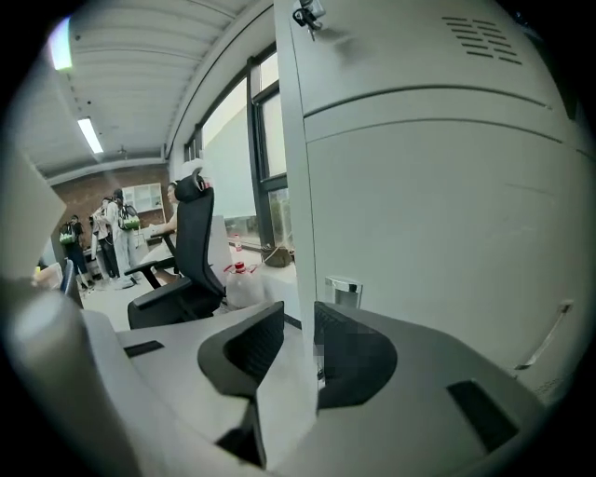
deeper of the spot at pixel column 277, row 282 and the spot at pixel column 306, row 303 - the spot at pixel column 277, row 282
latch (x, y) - column 345, row 291
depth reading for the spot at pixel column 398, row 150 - 85 millimetres
